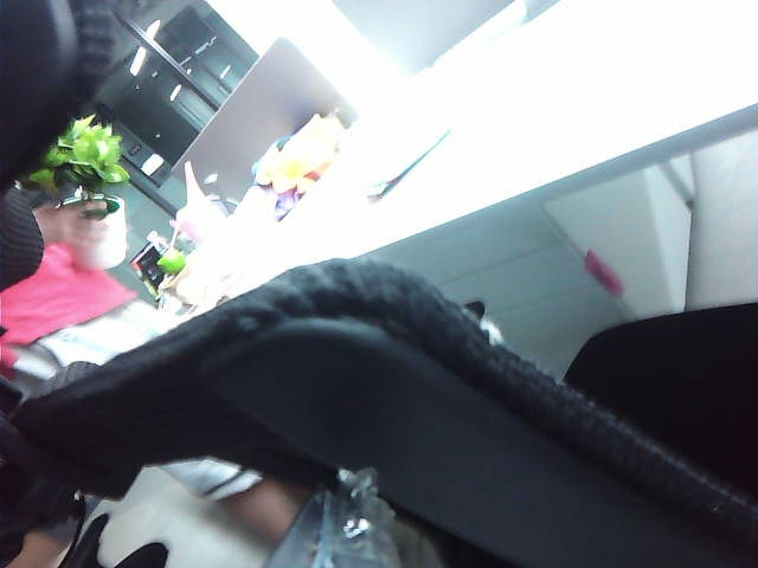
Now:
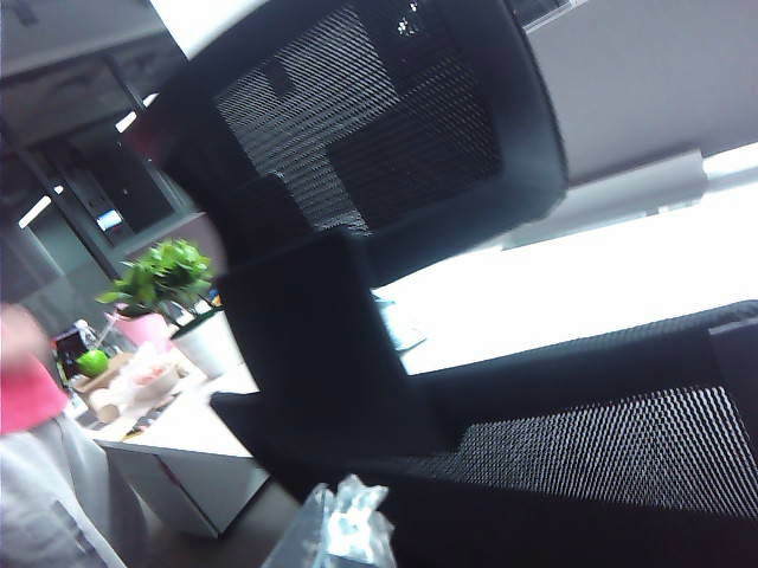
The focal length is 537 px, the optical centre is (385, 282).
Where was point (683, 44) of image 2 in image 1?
out of view
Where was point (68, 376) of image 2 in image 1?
[156, 286]
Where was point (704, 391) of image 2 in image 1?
out of view
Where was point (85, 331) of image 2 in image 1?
[158, 242]
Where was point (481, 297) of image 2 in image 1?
[501, 73]
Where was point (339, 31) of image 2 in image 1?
out of view
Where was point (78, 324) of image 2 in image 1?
[150, 238]
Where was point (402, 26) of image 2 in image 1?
out of view
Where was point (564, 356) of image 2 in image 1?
out of view
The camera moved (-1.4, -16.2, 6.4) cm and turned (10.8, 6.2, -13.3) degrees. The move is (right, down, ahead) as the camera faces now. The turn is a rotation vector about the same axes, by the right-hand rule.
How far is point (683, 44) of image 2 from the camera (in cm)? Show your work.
In image 1: out of view, so can't triangulate
Depth ≈ 81.5 cm
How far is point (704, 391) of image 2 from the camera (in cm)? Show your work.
In image 1: out of view, so can't triangulate
Depth ≈ 24.4 cm
